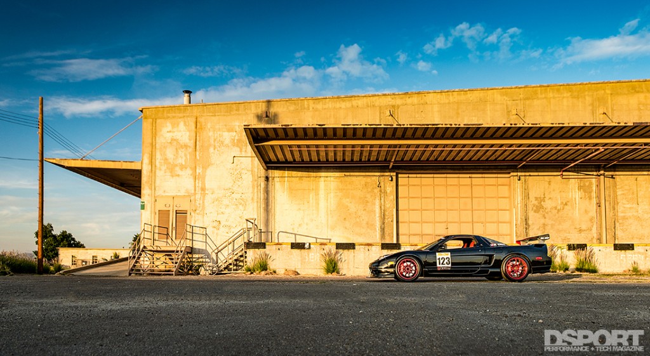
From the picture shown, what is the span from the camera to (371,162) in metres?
24.2

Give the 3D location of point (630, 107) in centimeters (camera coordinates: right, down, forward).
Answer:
(1323, -306, 2338)

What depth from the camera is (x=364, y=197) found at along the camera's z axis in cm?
2423

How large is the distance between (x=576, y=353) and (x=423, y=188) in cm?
1931

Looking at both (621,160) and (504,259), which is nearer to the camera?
(504,259)

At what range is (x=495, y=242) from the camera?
1495 centimetres

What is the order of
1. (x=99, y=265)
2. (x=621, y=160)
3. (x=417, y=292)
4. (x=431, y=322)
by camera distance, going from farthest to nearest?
1. (x=99, y=265)
2. (x=621, y=160)
3. (x=417, y=292)
4. (x=431, y=322)

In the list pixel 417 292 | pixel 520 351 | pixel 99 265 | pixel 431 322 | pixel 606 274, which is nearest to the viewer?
pixel 520 351

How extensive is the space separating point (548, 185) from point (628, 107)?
4.68 metres

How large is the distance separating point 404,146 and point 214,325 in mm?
16109

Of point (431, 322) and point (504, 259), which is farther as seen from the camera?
point (504, 259)

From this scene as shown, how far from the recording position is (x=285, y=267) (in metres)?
21.1

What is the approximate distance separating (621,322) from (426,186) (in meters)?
17.7

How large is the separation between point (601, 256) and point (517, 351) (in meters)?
16.8

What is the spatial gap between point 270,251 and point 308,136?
479cm

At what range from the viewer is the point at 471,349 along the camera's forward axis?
5.58 metres

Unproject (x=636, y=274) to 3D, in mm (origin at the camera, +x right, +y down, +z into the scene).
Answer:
(11048, 3424, 19125)

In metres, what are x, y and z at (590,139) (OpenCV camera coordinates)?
(10.06, -1.45, 20.45)

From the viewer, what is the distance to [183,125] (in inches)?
983

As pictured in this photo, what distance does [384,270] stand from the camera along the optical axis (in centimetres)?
1471

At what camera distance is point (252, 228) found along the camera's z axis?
2411 centimetres

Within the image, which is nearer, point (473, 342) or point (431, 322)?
point (473, 342)

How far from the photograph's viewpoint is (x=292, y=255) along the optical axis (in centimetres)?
2109
